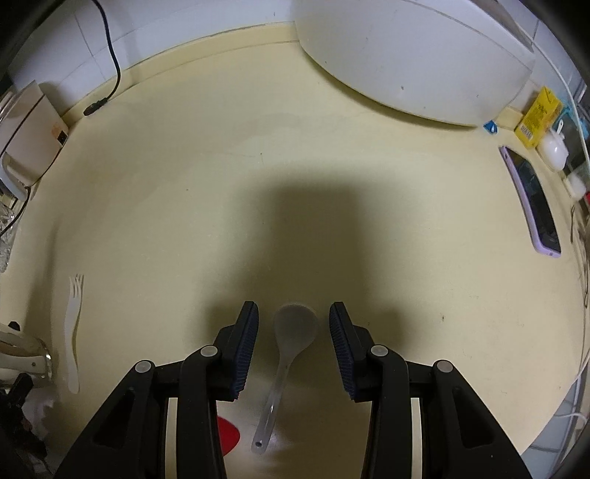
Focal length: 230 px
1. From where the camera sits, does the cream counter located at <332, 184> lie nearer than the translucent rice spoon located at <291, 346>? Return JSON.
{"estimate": false}
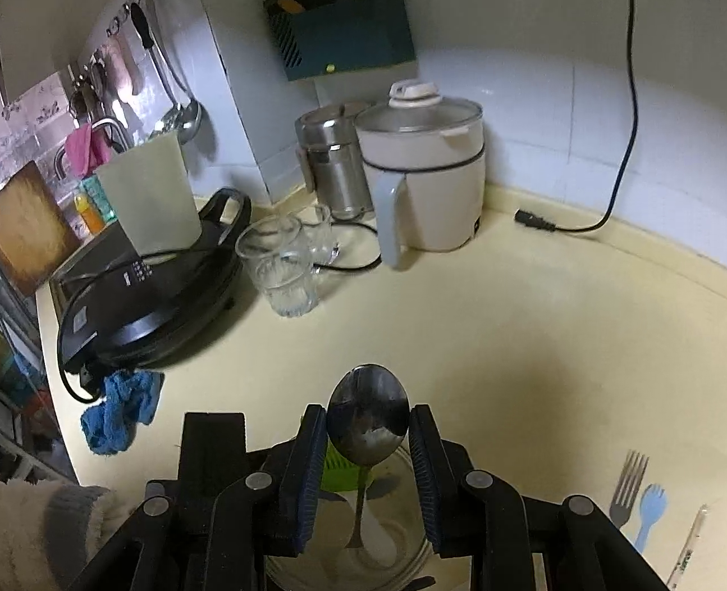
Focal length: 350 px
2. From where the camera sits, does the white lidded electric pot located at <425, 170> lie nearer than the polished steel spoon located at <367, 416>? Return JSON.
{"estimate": false}
